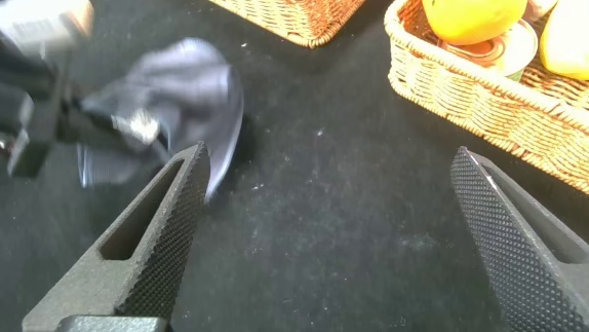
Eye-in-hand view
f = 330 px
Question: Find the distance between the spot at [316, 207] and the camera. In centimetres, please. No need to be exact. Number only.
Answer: 27

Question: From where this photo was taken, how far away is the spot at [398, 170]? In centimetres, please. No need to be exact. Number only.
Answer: 27

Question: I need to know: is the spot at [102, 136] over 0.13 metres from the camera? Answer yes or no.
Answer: yes

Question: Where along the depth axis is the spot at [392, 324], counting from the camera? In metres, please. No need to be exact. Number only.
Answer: 0.22

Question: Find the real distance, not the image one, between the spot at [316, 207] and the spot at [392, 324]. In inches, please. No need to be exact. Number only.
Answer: 4

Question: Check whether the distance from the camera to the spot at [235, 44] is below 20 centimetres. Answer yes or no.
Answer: no

